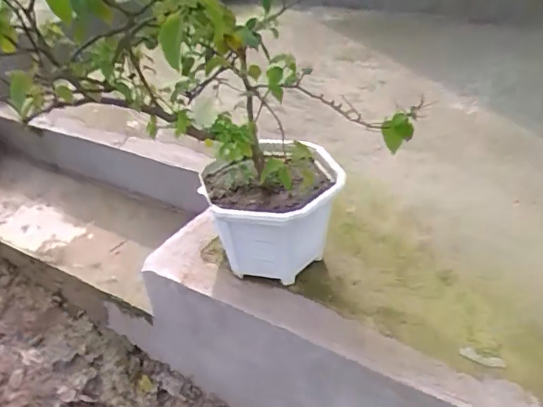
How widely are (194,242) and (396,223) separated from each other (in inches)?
20.04

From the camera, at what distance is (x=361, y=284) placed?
100.9 cm

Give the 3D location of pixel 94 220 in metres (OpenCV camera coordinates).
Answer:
(-0.579, 0.054, 1.552)

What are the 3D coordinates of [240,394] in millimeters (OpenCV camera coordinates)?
(-80, 484, 1203)

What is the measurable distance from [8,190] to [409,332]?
1.49 m

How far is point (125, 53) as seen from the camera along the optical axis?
725mm

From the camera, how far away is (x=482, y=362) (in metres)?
0.87

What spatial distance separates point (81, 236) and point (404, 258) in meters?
0.98

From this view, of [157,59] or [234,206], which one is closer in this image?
[157,59]

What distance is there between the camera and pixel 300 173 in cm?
103.7

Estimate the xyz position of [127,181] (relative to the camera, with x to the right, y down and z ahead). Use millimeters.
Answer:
(-488, -74, 1603)

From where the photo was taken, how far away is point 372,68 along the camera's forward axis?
1841mm

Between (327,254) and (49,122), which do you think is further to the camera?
(49,122)

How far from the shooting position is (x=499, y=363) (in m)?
0.85

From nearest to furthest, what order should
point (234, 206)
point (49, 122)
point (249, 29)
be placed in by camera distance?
point (249, 29) → point (234, 206) → point (49, 122)

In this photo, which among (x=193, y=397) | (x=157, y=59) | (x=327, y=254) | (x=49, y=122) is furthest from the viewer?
(x=49, y=122)

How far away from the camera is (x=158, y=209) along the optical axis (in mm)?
1518

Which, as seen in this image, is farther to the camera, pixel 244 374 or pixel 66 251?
pixel 66 251

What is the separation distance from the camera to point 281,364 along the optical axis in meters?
1.03

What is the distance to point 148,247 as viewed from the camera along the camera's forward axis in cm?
143.1

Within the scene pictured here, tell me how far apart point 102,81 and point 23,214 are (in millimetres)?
1115

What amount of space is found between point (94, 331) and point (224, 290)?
563mm

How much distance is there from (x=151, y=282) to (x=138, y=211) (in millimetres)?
438
